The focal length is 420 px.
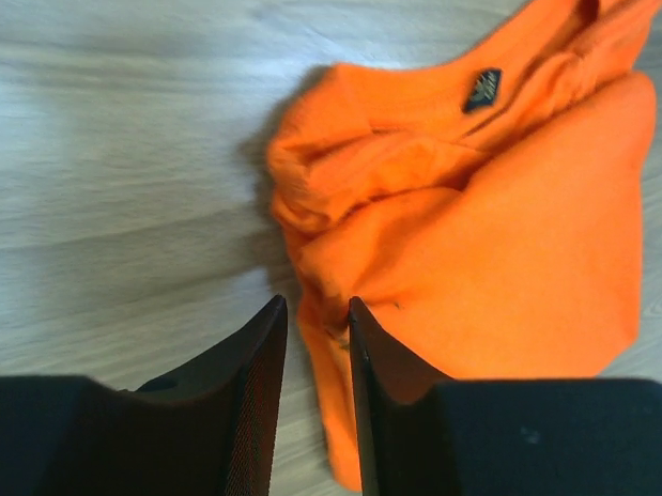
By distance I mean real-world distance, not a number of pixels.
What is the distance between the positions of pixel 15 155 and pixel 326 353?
0.128 meters

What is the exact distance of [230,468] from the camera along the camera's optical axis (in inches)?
2.71

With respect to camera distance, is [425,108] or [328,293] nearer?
[328,293]

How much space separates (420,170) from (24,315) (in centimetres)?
15.5

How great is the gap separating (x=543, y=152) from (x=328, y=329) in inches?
4.98

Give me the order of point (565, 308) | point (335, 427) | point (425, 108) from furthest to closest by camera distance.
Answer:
point (565, 308) → point (335, 427) → point (425, 108)

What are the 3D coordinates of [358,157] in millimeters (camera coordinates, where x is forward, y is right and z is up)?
(148, 10, 32)

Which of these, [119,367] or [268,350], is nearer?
[268,350]

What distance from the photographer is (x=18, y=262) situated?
0.133 metres

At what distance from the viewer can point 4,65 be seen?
0.118m

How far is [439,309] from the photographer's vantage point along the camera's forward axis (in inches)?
7.33

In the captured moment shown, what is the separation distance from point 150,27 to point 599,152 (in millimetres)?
203

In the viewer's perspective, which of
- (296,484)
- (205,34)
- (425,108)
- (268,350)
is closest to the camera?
(268,350)

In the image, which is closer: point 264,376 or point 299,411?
point 264,376

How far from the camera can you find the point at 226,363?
8.5 centimetres

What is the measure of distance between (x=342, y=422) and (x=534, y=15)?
0.701 feet

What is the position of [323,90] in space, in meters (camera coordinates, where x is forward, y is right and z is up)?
(0.150, -0.003, 0.056)

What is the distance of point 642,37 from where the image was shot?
8.57 inches

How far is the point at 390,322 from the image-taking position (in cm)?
17.0

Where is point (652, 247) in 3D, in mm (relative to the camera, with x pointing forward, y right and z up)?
(321, 251, 0)

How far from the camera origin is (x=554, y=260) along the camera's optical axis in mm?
228

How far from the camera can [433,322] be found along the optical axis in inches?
7.34

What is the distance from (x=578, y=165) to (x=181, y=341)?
0.645ft
